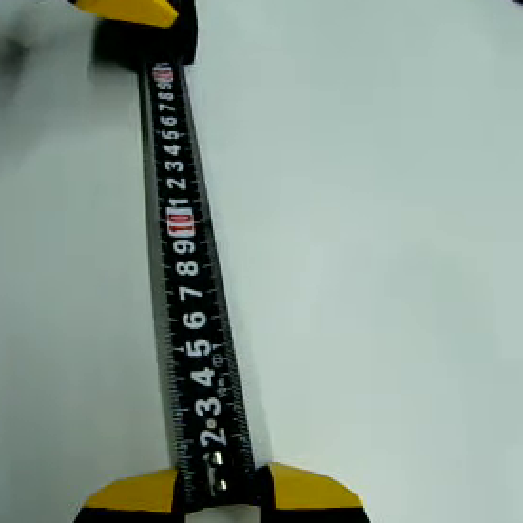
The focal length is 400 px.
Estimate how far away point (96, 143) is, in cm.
17.9
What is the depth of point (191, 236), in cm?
15.0
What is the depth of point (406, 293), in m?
0.143
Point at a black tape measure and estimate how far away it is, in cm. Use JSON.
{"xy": [215, 468], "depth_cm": 10.4}
